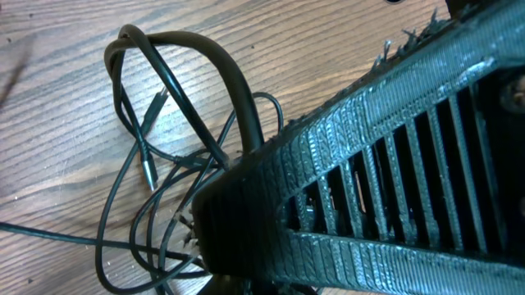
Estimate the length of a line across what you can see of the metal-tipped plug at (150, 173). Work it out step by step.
Real size ≈ 3.1 cm
Edges: (146, 156), (154, 189)
Size in pixels = √((154 − 146)² + (189 − 156)²) = 34 px
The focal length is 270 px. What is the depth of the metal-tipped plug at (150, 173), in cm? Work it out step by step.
Depth = focal length × real size / size in pixels = 270 × 3.1 / 34 = 24.6 cm
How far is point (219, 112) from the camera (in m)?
0.279
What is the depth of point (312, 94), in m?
0.329
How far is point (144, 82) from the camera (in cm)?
25.2
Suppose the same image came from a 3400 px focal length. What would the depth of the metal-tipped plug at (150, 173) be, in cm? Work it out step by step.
Depth = focal length × real size / size in pixels = 3400 × 3.1 / 34 = 310.0 cm
